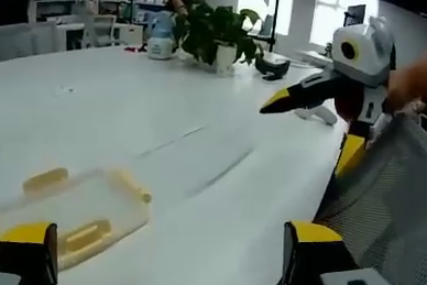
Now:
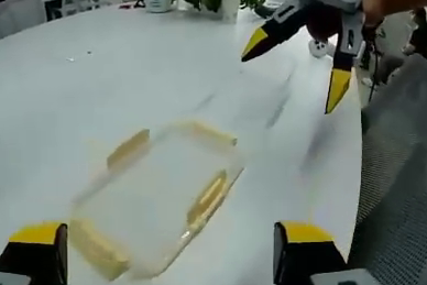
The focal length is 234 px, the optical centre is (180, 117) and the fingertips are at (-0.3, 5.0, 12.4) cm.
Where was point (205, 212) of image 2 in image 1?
[77, 252]
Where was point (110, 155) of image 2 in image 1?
[26, 182]
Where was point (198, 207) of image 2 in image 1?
[64, 244]
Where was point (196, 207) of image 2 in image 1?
[62, 243]
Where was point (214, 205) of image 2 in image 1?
[91, 248]
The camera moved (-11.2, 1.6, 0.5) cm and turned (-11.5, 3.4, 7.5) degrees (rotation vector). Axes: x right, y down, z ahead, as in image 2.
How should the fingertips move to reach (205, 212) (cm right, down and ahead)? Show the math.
Same point in image 1: (77, 252)
Lens distortion: too large to triangulate
Depth ≈ 18.6 cm
Right of the camera ≈ 2.1 cm
Down from the camera ≈ 8.1 cm
Offset = (right, down, depth) - fingertips = (2.1, 8.1, 18.6) - (-0.3, 5.0, 12.4) = (2.4, 3.1, 6.2) cm
Would the fingertips close on that exact spot? no
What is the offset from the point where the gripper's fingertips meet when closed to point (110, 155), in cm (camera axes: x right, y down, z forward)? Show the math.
Same point in image 1: (26, 182)
Lens distortion: too large to triangulate
Depth ≈ 21.4 cm
Right of the camera ≈ -6.6 cm
Down from the camera ≈ 3.7 cm
Offset = (right, down, depth) - fingertips = (-6.6, 3.7, 21.4) - (-0.3, 5.0, 12.4) = (-6.3, -1.3, 9.0) cm
Would the fingertips close on that exact spot? no
